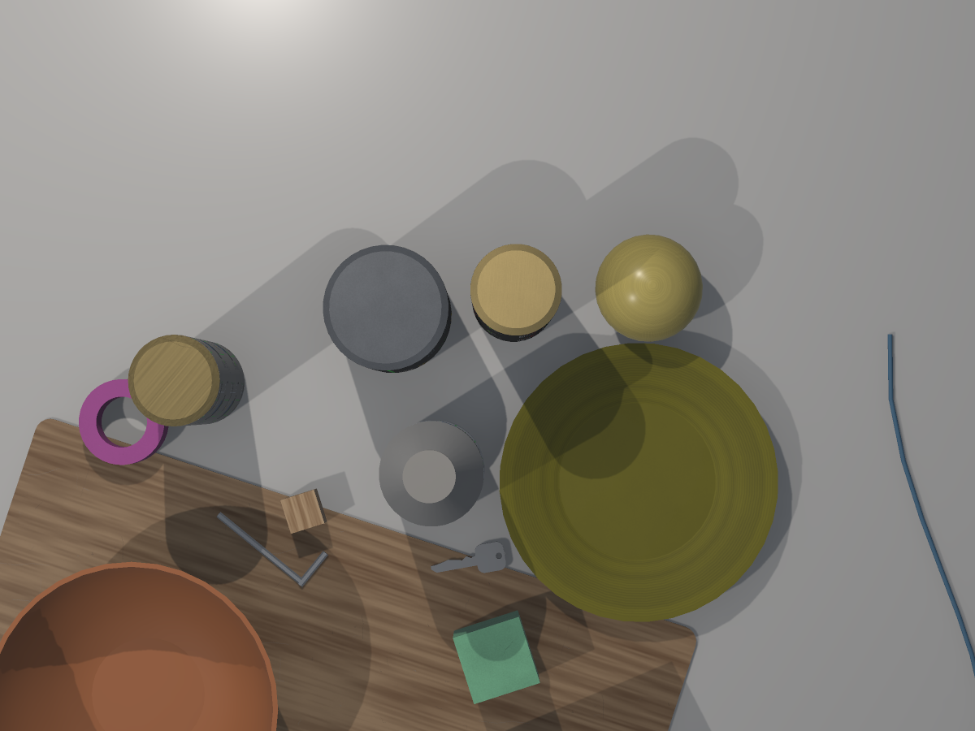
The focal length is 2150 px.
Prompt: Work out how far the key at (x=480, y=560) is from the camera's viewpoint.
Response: 1.36 meters

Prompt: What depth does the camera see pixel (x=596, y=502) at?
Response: 1.36 meters

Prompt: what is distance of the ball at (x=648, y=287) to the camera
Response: 1.30 meters

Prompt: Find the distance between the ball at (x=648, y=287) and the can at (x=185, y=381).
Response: 0.29 meters

